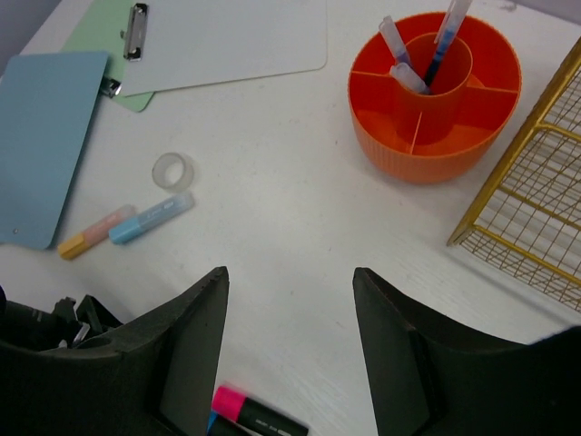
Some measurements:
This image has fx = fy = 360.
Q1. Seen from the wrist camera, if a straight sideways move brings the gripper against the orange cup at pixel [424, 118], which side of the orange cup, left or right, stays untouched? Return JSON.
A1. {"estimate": "right"}

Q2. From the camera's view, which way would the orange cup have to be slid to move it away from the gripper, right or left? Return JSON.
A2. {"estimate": "right"}

